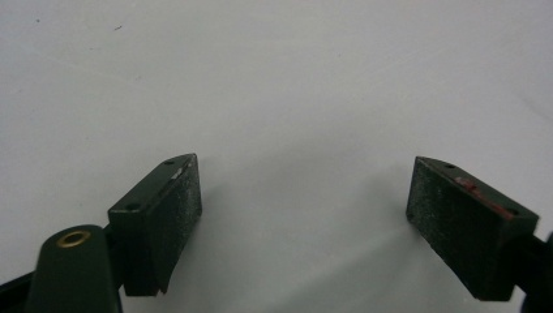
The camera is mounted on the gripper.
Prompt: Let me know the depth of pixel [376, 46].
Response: 15cm

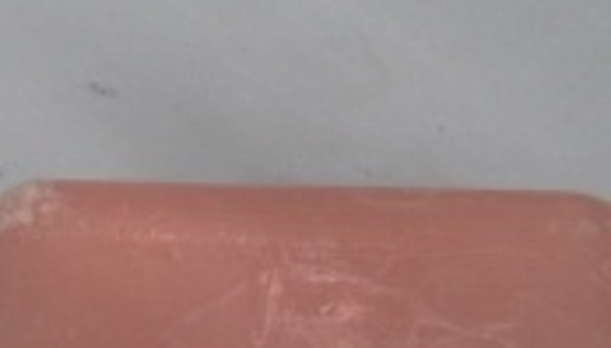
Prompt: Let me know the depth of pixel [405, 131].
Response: 13cm

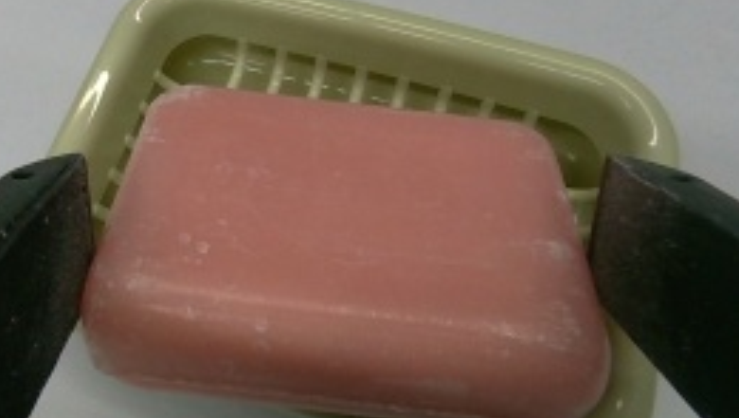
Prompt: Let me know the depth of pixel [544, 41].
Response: 17cm

